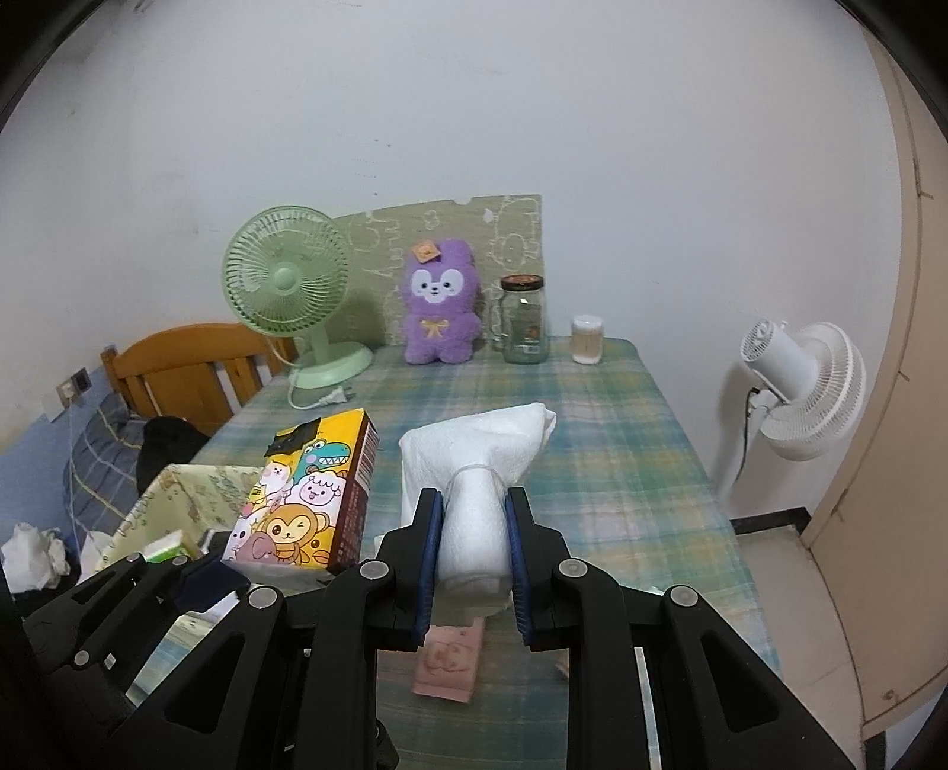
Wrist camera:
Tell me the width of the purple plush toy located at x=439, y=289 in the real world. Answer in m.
0.120 metres
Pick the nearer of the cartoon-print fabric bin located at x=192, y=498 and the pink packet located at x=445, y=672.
The nearer one is the pink packet.
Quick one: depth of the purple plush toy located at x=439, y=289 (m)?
The purple plush toy located at x=439, y=289 sits about 0.596 metres away.
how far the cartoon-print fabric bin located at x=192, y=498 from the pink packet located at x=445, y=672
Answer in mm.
Somewhere around 302 millimetres.
